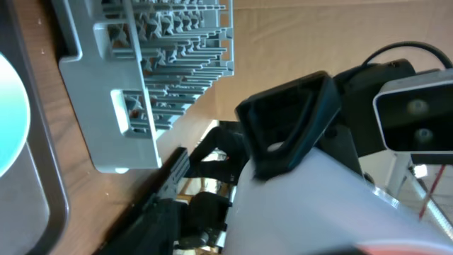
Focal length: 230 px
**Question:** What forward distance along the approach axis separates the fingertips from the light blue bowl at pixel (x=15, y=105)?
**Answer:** 3.9 in

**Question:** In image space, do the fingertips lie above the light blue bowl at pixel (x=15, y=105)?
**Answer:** no

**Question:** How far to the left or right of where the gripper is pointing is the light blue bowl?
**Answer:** left by 6.6 in

